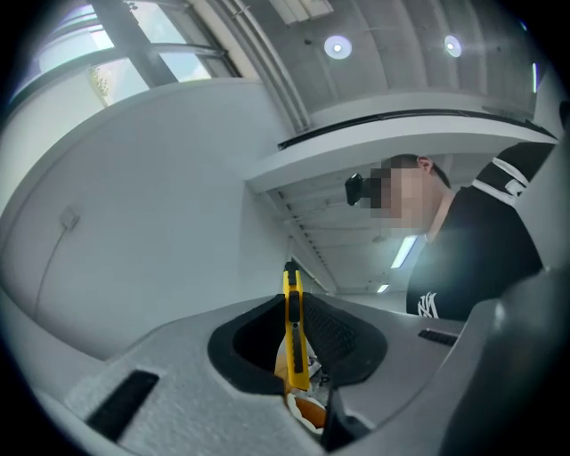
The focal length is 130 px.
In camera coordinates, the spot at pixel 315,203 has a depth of 6.0 ft.
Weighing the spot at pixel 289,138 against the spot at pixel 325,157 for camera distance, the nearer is the spot at pixel 325,157.
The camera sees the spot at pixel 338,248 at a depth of 8.7 ft.
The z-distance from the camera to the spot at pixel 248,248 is 4.4 ft.
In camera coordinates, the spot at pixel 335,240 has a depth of 8.0 ft.
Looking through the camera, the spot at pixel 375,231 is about 6.6 ft away.
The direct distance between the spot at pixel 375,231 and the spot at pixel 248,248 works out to 6.6 ft.
